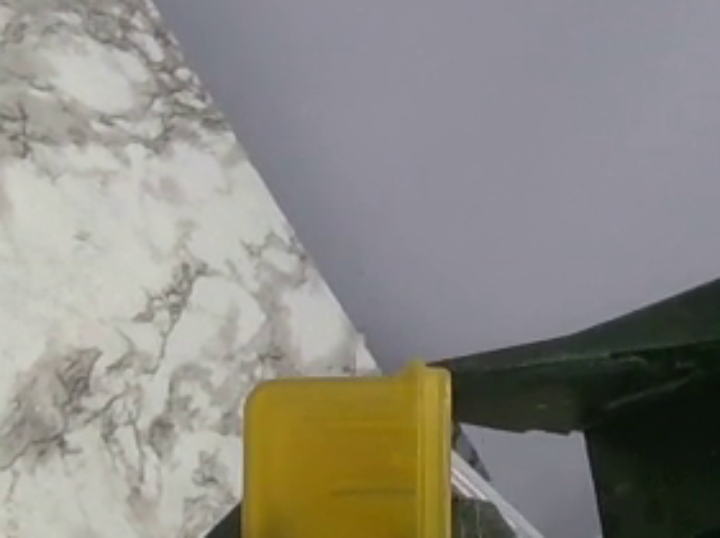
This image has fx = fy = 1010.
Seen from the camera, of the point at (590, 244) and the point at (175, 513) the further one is the point at (590, 244).
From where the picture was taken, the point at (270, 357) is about 63.8 centimeters away.
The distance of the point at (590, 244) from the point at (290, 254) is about 22.6 centimeters.
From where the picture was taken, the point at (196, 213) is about 64.3 centimeters away.
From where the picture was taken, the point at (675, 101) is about 71.9 centimeters away.
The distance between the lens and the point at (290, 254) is 74.2 centimeters.
